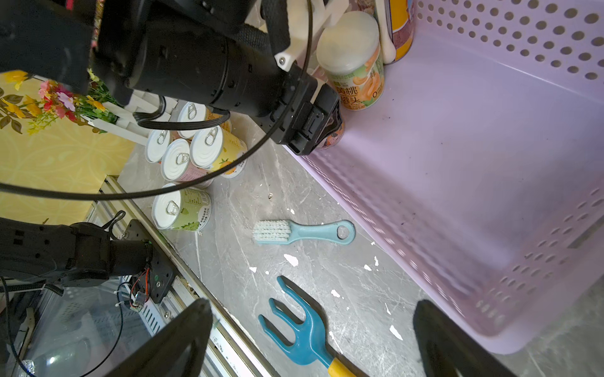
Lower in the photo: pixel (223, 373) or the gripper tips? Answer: Pixel (223, 373)
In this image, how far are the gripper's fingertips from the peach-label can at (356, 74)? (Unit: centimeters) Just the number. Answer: 24.7
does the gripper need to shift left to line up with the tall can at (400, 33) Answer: Nope
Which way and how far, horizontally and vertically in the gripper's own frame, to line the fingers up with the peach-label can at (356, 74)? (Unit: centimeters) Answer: right by 5.6, then up by 8.9
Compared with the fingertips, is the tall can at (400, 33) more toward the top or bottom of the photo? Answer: Top
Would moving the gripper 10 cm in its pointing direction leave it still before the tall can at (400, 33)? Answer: Yep
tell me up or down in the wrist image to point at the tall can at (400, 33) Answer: up
